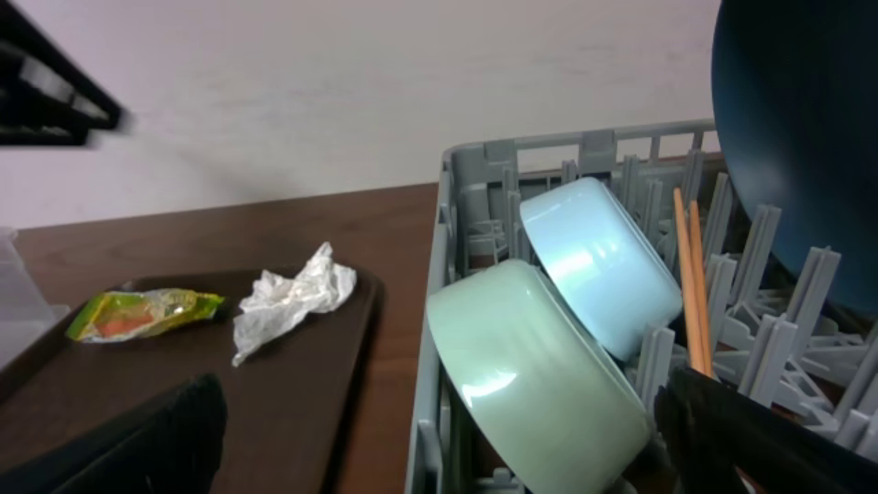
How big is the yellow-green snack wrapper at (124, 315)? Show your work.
True size ≈ 12.6 cm
Opposite edges: (75, 319), (214, 310)
Apparent size = √((214 − 75)² + (319 − 310)²) = 139 px
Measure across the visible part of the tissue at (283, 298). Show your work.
True size ≈ 10.1 cm
Opposite edges: (235, 327), (341, 266)
Apparent size = √((341 − 235)² + (327 − 266)²) = 122 px
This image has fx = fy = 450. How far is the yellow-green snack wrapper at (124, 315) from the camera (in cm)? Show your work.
Depth = focal length × true size / apparent size = 450 × 12.6 / 139 = 40.8 cm
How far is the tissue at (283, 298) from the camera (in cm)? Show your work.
Depth = focal length × true size / apparent size = 450 × 10.1 / 122 = 37.3 cm
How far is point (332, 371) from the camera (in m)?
0.333
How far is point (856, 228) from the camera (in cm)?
26.0
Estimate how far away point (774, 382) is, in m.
0.217
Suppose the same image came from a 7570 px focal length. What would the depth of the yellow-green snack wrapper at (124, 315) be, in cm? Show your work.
Depth = focal length × true size / apparent size = 7570 × 12.6 / 139 = 686.2 cm
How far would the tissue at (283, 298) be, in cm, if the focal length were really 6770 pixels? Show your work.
Depth = focal length × true size / apparent size = 6770 × 10.1 / 122 = 560.5 cm
